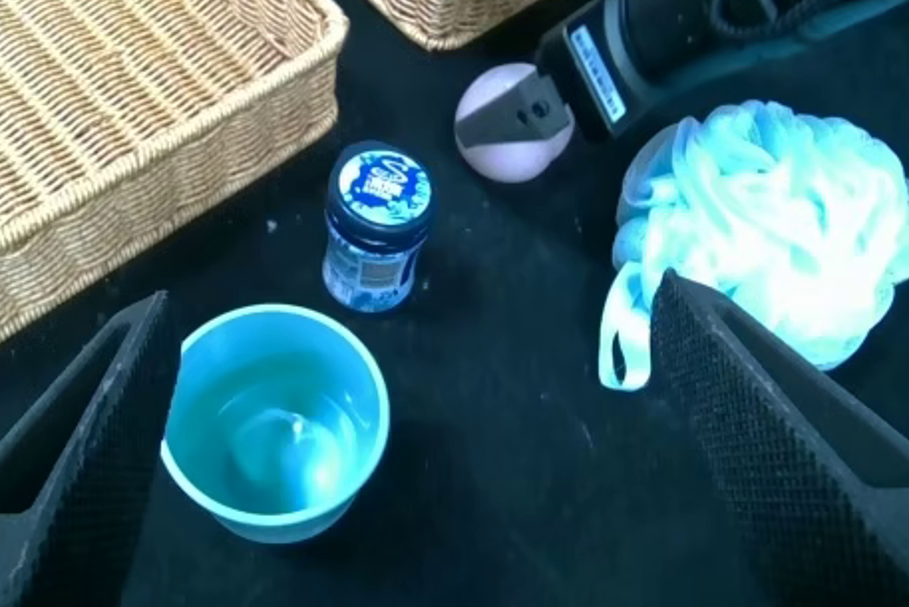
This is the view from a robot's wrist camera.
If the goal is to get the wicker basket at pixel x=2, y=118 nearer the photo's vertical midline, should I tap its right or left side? left
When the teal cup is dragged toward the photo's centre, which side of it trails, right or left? left
